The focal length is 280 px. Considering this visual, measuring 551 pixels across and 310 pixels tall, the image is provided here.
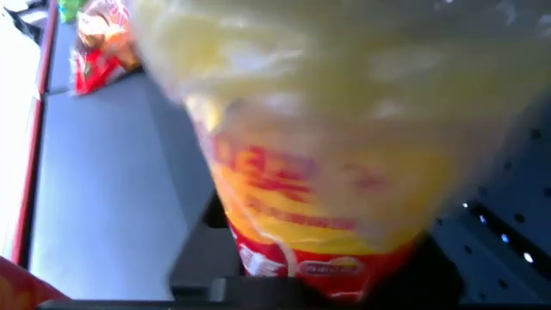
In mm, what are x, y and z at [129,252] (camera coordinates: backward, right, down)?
(-213, -111, 76)

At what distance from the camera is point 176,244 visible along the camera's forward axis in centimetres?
22.0

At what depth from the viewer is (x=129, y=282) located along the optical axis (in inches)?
7.82

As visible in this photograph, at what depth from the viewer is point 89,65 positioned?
35.8 centimetres

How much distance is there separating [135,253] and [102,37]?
294 millimetres

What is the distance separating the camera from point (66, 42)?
424 millimetres

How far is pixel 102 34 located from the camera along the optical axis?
358 millimetres

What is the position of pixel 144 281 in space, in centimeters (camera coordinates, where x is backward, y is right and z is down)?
(-19.9, -9.4, 9.2)

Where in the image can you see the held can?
(318, 172)

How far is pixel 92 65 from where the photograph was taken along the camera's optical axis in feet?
1.179

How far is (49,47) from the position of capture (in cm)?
41.5

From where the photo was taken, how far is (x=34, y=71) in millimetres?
377
